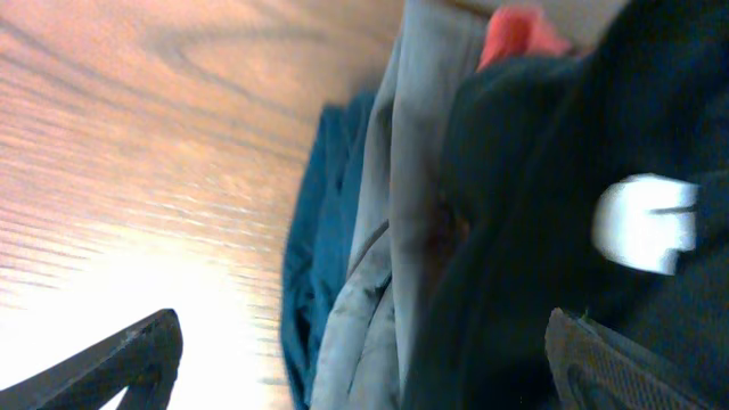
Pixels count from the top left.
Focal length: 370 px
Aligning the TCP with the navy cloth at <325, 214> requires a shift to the left.
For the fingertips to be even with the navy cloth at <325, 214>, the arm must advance 12.9 cm.
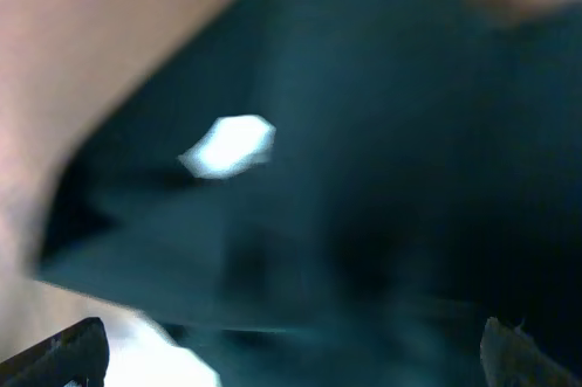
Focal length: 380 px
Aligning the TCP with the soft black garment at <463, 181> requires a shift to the right.
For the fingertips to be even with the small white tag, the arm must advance 13.7 cm.
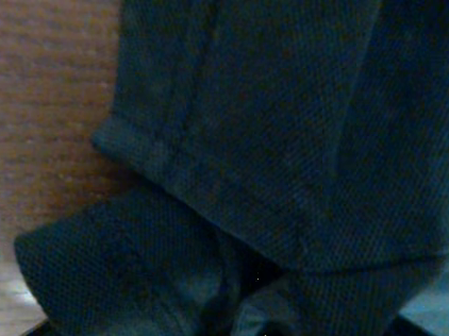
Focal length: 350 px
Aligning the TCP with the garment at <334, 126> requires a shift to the right.
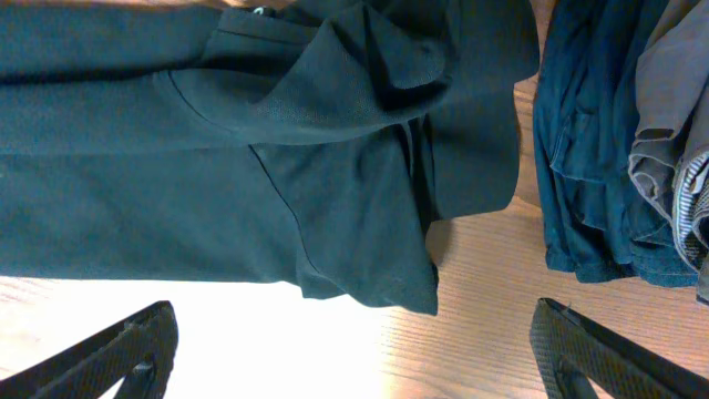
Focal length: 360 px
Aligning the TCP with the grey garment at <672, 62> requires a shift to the right.
